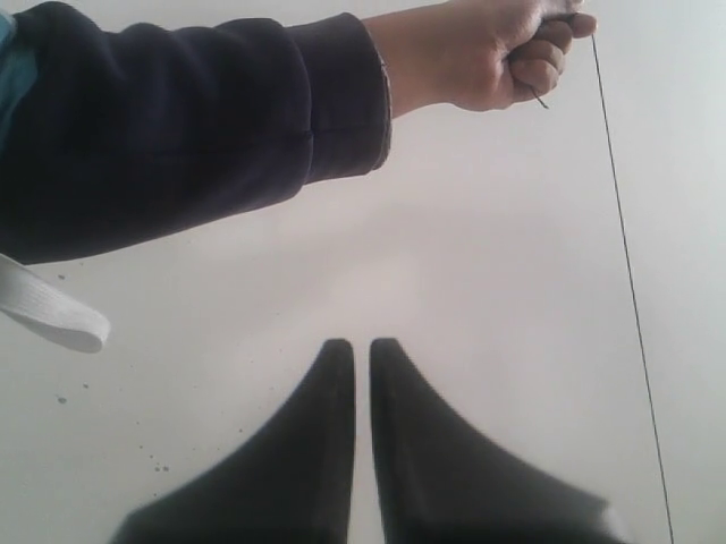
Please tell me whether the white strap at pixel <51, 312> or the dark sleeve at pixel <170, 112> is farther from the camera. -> the dark sleeve
